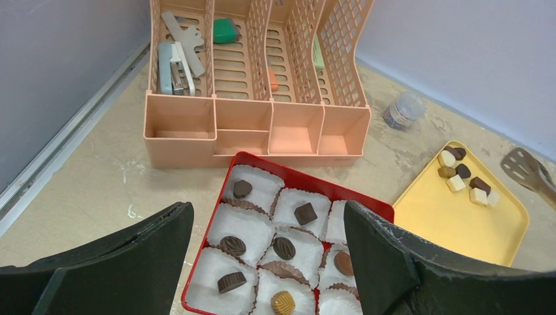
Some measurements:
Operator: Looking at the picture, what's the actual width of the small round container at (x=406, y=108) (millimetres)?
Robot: 76 millimetres
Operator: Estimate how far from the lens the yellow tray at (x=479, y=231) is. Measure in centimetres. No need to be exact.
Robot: 52 centimetres
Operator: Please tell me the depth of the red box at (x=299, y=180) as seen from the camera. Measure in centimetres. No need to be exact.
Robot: 41 centimetres
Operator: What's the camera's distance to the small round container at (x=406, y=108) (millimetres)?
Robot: 540 millimetres
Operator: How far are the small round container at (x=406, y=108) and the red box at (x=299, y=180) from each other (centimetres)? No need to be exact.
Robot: 28 centimetres
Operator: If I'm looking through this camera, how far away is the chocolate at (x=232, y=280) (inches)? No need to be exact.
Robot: 14 inches
